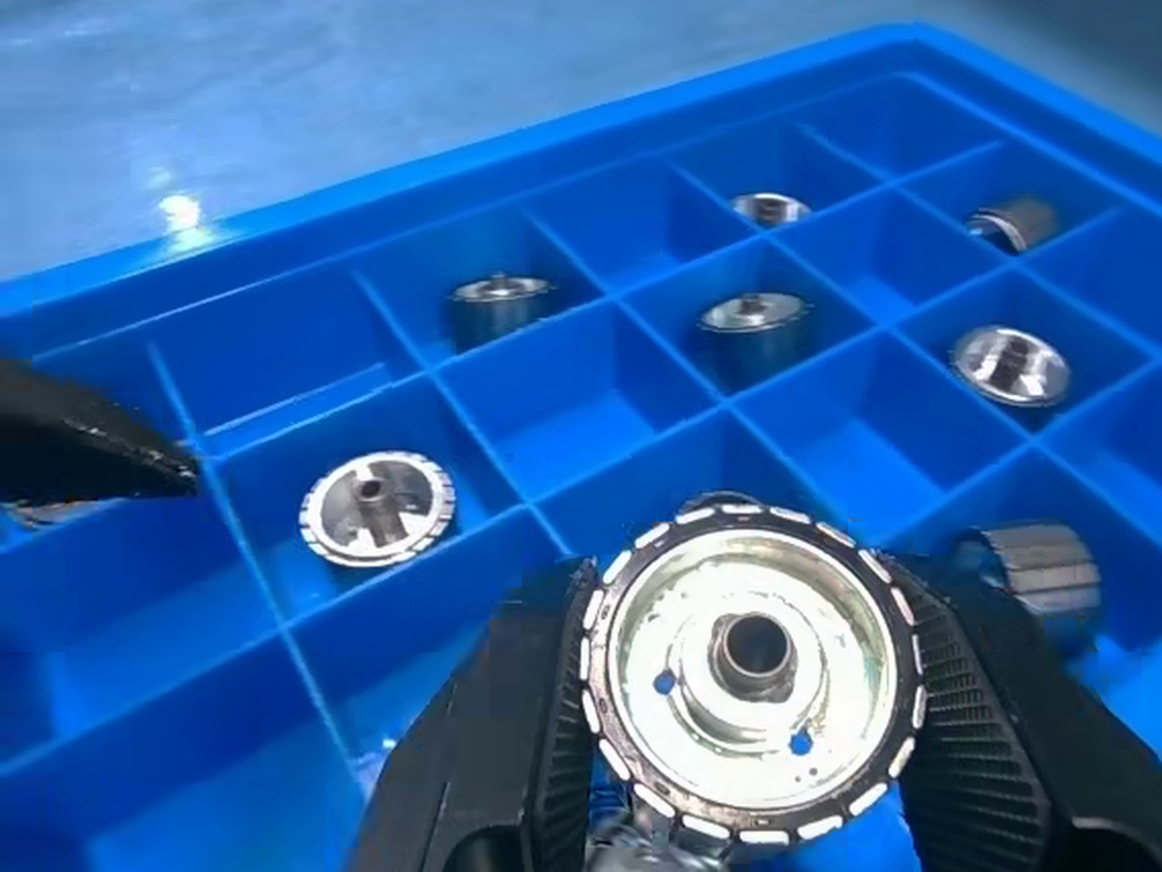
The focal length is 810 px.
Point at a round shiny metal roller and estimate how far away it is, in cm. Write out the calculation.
Location: (749, 663)
Edges: (736, 504), (767, 843)
Apparent span = √((767 - 736)² + (843 - 504)²) = 340 px
Actual span ≈ 3.5 cm
Distance = focal length · actual span / apparent span = 810 · 3.5 / 340 = 8.3 cm
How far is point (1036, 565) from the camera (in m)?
0.171
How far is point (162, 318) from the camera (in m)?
0.193
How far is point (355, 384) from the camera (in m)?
0.233
